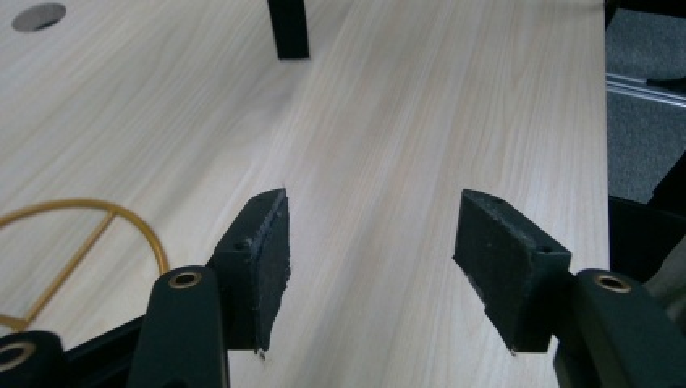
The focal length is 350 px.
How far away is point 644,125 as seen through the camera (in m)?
1.120

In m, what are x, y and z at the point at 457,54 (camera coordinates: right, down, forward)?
(0.097, -0.120, 0.299)

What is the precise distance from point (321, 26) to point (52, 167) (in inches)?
9.58

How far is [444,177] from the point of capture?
0.236m

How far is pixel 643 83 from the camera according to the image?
3.972ft

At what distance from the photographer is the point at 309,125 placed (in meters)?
0.263

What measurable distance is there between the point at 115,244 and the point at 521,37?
0.356 metres

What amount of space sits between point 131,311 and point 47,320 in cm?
4.6

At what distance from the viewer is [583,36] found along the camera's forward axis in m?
0.307

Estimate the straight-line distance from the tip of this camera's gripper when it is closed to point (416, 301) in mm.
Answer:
102

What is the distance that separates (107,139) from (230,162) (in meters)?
0.100

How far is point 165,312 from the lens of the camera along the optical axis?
0.060 m

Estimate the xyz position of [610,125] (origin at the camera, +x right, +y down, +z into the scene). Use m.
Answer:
(0.861, -0.223, 1.121)

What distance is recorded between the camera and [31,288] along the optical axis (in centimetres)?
20.4

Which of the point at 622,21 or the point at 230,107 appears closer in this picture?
the point at 230,107

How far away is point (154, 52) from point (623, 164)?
4.088ft

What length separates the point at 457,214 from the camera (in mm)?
222

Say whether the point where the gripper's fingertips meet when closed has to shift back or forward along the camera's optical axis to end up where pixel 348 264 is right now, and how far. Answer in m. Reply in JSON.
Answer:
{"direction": "forward", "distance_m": 0.094}

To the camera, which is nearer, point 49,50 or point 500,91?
point 500,91

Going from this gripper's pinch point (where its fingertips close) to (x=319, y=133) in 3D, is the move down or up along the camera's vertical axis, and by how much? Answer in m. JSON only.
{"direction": "up", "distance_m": 0.052}

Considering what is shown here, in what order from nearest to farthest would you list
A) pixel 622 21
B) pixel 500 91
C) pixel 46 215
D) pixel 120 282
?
1. pixel 120 282
2. pixel 46 215
3. pixel 500 91
4. pixel 622 21

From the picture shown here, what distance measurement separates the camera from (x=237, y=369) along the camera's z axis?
0.180 metres

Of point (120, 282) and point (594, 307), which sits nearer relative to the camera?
point (594, 307)

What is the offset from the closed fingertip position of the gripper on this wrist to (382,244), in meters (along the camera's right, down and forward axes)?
(0.014, 0.023, 0.099)

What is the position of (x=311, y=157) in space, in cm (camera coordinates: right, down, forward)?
(-2.2, -2.6, 24.7)

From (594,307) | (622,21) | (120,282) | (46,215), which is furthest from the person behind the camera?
(622,21)

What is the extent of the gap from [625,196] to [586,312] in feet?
3.903
